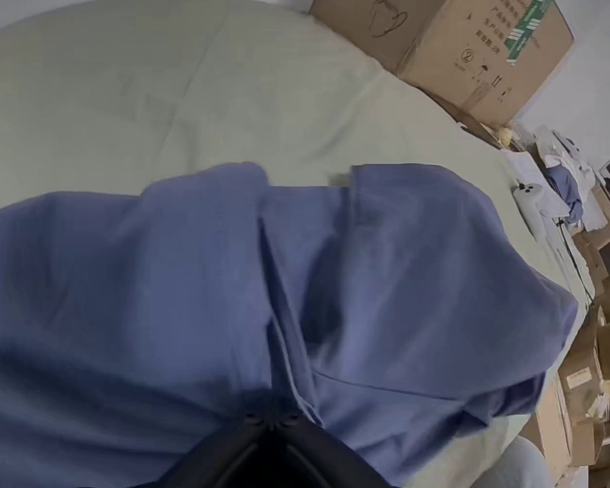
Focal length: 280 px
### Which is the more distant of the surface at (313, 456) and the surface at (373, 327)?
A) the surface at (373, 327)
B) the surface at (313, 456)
A

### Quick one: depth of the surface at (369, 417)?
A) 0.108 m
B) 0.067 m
A

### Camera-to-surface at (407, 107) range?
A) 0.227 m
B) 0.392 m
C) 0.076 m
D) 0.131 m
B

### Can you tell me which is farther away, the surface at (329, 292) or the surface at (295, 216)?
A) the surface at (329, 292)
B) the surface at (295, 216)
B

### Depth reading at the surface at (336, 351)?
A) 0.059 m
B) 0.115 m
B

